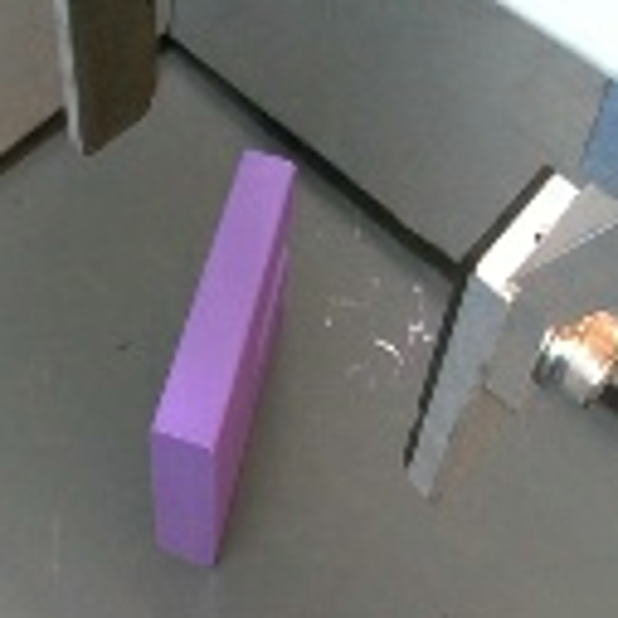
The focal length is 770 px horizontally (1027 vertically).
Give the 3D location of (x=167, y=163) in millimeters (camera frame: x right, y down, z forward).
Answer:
(-66, -51, 356)

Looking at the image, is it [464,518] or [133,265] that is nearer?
[464,518]

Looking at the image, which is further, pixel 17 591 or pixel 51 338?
pixel 51 338

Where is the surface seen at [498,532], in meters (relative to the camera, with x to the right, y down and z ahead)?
(0.065, 0.059, 0.270)

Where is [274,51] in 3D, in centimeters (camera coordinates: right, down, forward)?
(-1.7, -9.0, 36.9)

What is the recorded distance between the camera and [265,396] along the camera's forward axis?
291 mm

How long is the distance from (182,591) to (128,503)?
3.2 cm

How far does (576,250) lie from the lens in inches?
4.12

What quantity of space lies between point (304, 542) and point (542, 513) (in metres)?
0.086

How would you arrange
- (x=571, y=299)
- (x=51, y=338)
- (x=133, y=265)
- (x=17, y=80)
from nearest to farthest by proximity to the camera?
(x=571, y=299) < (x=51, y=338) < (x=133, y=265) < (x=17, y=80)

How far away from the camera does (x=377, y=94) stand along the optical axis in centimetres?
34.6

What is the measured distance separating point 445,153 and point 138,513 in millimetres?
169

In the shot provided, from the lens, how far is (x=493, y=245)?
11.6 centimetres

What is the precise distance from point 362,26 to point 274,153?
5.7 cm

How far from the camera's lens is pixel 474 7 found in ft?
1.093

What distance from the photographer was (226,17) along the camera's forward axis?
382mm

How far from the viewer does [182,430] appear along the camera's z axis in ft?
0.704

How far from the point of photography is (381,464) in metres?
0.280

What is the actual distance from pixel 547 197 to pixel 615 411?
207mm

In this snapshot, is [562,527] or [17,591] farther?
[562,527]

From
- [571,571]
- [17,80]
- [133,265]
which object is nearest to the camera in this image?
[571,571]

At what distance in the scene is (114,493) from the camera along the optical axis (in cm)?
26.1

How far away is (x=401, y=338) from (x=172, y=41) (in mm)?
181
